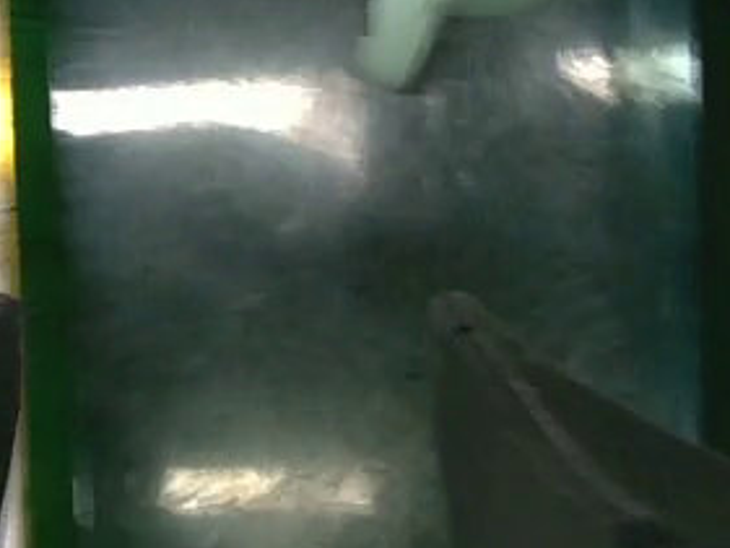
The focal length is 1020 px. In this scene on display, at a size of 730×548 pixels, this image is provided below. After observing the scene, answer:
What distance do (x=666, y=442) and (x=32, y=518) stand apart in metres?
0.206

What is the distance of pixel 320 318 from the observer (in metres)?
0.269

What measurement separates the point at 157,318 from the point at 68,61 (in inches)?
2.87

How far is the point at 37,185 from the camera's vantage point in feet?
0.842

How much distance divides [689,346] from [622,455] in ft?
0.592

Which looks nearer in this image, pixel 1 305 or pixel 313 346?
pixel 1 305

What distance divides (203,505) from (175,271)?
0.064 meters

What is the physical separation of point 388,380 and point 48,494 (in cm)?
9.4

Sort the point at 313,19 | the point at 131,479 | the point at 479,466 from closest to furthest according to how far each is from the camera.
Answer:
the point at 479,466 → the point at 313,19 → the point at 131,479

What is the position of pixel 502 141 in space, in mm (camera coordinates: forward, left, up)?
(258, -34, 34)

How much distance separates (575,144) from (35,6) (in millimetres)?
141

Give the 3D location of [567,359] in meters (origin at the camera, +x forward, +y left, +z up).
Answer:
(0.264, -0.050, -0.021)

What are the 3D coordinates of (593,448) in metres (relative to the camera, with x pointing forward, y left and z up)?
(0.092, -0.019, -0.015)

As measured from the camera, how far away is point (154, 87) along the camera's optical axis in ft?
0.865

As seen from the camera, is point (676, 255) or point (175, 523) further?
point (175, 523)

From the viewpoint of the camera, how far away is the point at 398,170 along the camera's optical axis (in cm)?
26.2

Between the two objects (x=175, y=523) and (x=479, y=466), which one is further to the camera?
(x=175, y=523)

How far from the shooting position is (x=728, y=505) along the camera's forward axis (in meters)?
0.078

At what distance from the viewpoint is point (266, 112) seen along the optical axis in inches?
10.33

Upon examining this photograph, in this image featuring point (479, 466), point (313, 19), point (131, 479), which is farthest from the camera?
point (131, 479)

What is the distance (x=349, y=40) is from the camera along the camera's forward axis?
10.17 inches

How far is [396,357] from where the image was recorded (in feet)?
0.880

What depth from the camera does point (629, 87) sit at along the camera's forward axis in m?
0.254
